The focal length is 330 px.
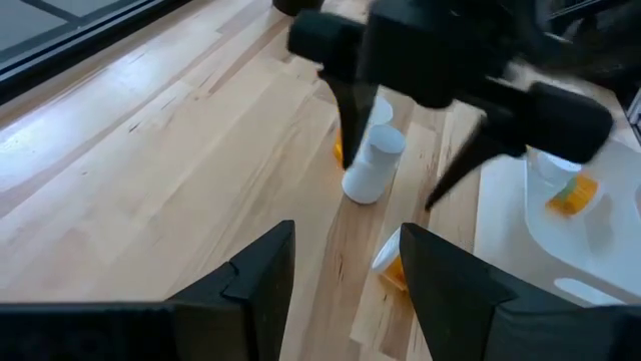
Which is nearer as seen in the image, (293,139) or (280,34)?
(293,139)

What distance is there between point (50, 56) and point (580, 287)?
52.0 centimetres

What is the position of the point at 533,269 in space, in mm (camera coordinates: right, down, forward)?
(159, 65, 242)

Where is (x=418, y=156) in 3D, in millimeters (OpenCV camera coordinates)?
(110, -30, 375)

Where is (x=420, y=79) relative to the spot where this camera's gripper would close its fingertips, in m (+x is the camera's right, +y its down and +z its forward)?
(0.032, -0.064, 0.032)

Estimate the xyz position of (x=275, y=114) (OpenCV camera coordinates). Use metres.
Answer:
(-0.053, -0.077, 0.367)

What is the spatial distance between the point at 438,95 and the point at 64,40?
0.403 m

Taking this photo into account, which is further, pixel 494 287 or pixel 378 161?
pixel 378 161

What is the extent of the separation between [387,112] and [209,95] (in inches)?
7.79

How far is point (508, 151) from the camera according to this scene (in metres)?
0.179

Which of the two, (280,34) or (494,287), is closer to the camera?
(494,287)

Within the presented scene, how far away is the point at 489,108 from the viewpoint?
18.3 cm

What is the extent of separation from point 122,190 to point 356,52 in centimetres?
21.7

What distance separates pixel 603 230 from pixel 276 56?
439 millimetres

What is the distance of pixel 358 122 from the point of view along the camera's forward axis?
233 millimetres

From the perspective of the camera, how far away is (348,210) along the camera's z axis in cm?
30.5

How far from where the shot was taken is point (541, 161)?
0.310 meters

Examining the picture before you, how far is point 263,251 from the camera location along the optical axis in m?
0.081

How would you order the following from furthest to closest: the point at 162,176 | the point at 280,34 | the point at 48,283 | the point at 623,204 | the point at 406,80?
1. the point at 280,34
2. the point at 623,204
3. the point at 162,176
4. the point at 48,283
5. the point at 406,80

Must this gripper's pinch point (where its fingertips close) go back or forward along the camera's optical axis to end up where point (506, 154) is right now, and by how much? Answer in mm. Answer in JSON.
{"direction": "forward", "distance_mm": 78}

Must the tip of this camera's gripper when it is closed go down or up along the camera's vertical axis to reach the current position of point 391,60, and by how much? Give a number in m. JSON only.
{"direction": "up", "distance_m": 0.073}

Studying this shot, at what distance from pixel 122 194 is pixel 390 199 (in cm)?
24.0

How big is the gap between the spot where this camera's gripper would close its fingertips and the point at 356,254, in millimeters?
174

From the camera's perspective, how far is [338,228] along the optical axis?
0.951 feet

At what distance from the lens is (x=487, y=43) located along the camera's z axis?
0.130m

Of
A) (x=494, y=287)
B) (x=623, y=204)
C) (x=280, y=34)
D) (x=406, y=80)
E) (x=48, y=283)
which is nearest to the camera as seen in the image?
(x=494, y=287)

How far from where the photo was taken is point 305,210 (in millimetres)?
295
